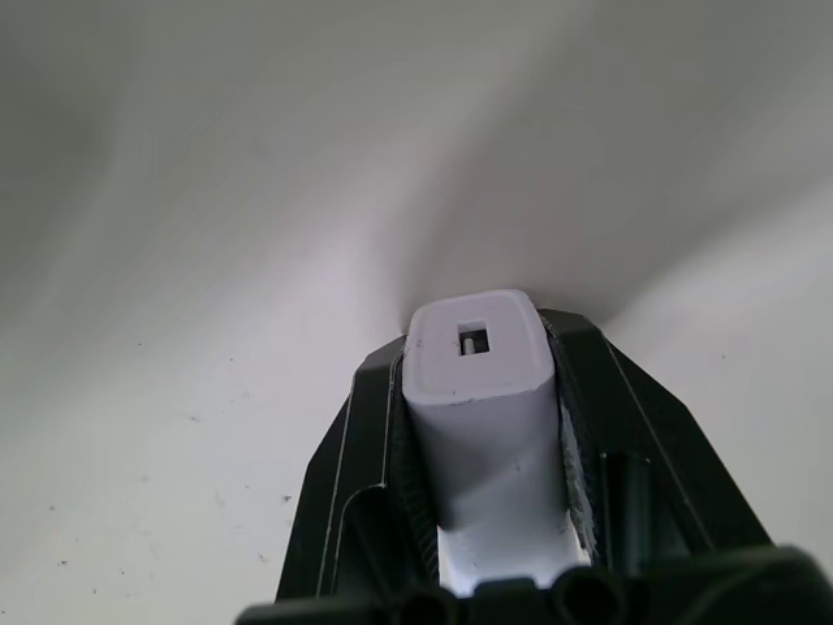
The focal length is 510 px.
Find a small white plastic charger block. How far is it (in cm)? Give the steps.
Position in the image: (478, 370)
Endpoints: (421, 450), (557, 433)
Apparent size = √((557 - 421)² + (450 - 433)²) = 137 px
True size ≈ 2.0 cm
Depth = focal length · true size / apparent size = 510 · 2.0 / 137 = 7.4 cm
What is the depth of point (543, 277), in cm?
9.3
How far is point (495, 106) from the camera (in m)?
0.080
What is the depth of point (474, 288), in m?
0.096
